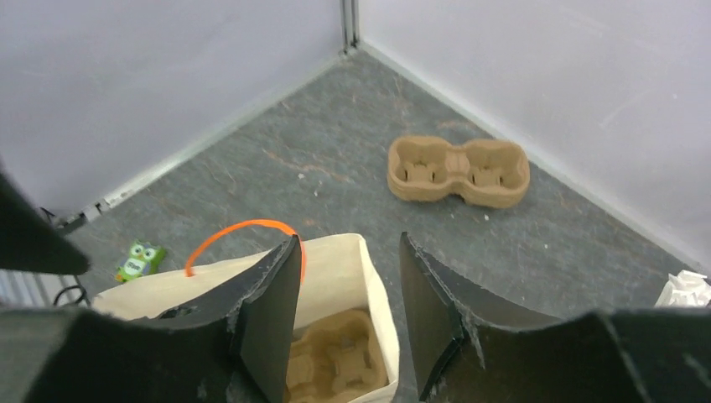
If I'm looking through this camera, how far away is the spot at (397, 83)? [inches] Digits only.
30.1
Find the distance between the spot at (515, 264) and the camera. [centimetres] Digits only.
54.9
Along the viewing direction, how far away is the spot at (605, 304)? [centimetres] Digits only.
51.3
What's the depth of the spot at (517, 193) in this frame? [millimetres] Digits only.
527
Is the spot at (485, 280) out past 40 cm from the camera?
Yes.
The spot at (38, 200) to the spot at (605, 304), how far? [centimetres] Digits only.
93.0
